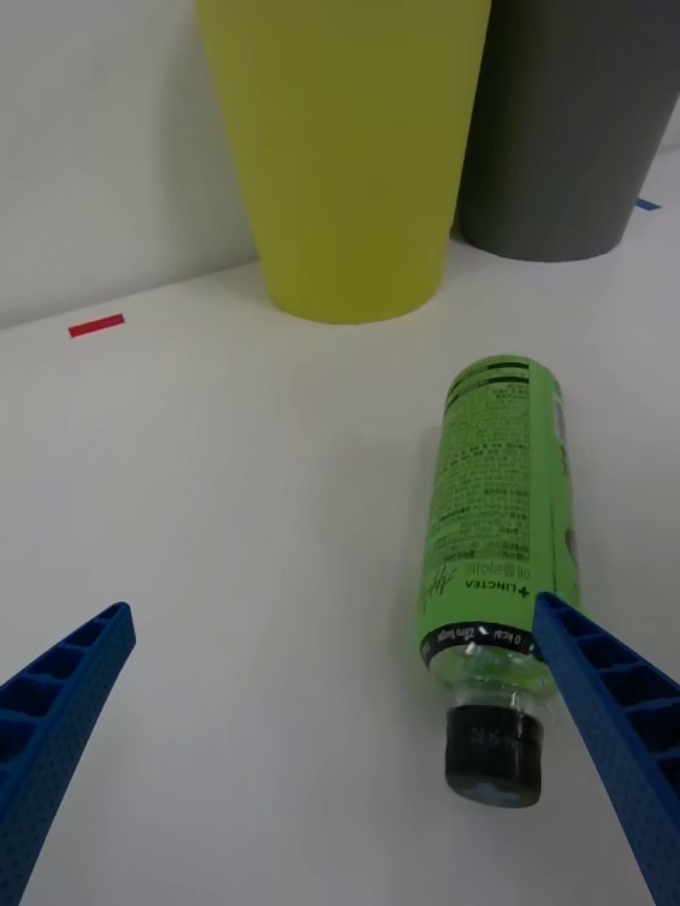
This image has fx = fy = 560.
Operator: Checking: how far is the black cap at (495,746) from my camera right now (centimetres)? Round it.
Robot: I'd say 17 centimetres.
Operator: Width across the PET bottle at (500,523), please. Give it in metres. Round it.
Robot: Just about 0.06 metres.
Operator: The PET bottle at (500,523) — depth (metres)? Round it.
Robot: Close to 0.22 metres.
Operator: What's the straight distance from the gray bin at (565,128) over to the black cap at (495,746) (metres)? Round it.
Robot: Looks like 0.45 metres.
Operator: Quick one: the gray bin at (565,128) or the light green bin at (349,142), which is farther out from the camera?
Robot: That would be the gray bin.
